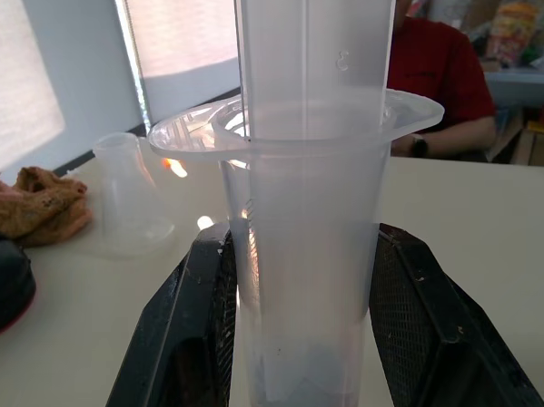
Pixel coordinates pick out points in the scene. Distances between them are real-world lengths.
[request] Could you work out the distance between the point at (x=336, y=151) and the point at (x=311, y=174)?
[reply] 0.6 cm
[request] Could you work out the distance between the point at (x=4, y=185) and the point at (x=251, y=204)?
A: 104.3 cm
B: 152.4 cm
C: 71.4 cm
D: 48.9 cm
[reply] D: 48.9 cm
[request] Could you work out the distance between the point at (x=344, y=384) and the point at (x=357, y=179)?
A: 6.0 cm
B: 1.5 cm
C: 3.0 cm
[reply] A: 6.0 cm
